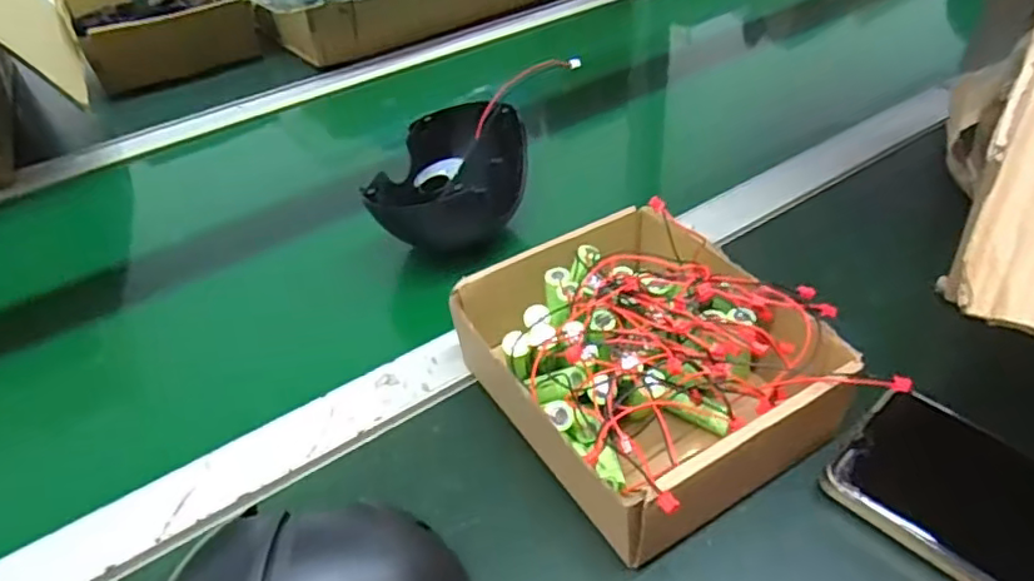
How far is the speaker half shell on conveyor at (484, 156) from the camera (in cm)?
48.9
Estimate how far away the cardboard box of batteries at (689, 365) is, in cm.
35.9
